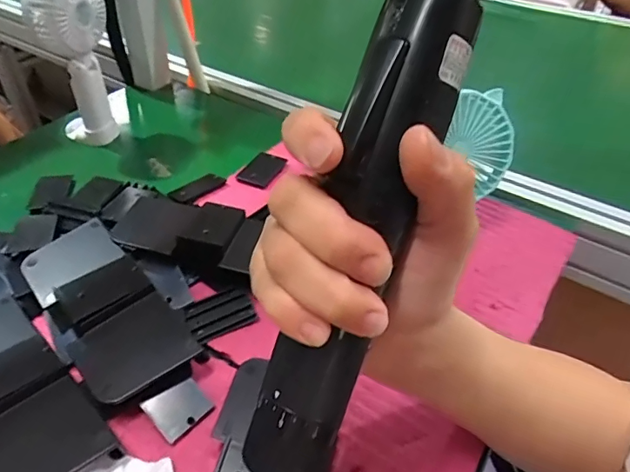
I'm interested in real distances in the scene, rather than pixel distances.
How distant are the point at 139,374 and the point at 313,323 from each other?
0.644ft

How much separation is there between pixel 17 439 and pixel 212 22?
154.2 cm

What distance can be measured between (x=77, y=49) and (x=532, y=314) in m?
0.496

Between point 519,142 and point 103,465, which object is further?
point 519,142

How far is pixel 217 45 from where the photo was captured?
1.646m

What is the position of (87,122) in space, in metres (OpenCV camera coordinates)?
(-0.269, -0.134, 0.556)

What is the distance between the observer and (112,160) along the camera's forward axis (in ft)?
1.792

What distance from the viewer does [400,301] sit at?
196 millimetres

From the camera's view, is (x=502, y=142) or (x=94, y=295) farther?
(x=502, y=142)

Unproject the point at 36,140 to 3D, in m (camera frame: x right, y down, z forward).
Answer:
(-0.341, -0.117, 0.573)

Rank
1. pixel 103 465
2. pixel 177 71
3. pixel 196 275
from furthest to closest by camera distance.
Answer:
1. pixel 177 71
2. pixel 196 275
3. pixel 103 465

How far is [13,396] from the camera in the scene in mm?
299

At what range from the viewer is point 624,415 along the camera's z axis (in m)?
0.310

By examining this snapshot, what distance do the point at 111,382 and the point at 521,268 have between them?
344mm

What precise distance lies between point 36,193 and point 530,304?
482mm

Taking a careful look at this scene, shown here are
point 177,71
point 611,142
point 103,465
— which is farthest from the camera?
point 611,142

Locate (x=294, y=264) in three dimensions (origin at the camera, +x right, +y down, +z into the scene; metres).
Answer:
(-0.007, 0.010, 0.169)

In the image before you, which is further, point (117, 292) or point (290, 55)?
point (290, 55)

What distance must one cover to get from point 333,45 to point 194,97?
0.902 m

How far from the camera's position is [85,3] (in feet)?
1.574

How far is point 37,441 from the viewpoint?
285 mm

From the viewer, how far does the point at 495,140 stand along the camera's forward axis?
418 mm

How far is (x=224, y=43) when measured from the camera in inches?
64.14
